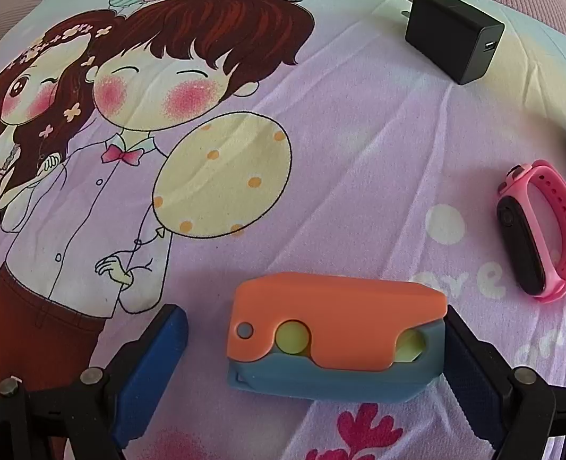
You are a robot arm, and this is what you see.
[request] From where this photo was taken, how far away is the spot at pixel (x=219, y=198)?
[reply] Around 0.137 m.
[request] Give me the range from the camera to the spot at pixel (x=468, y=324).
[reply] Around 0.110 m.
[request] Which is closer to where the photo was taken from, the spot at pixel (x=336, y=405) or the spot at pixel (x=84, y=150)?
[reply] The spot at pixel (x=336, y=405).
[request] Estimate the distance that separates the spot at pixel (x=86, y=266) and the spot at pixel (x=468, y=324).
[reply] Around 0.164 m.
